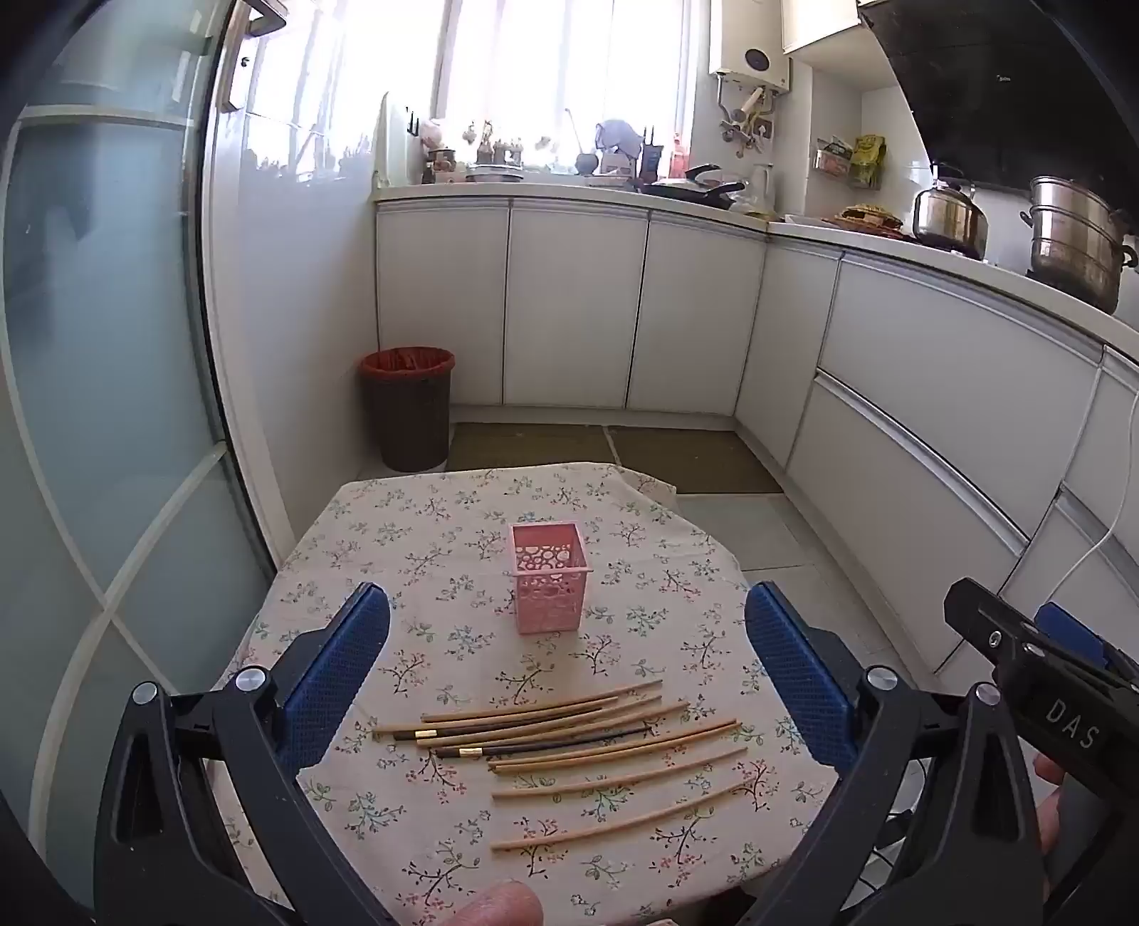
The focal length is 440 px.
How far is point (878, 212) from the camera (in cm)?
99.0
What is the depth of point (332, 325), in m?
0.883
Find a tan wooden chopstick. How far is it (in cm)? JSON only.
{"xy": [670, 770], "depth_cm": 31.5}
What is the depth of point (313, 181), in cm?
64.6
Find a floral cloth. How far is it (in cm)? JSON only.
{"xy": [417, 821], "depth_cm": 25.4}
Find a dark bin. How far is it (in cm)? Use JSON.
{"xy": [405, 380], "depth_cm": 101.6}
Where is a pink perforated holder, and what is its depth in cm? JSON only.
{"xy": [547, 541], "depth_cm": 47.3}
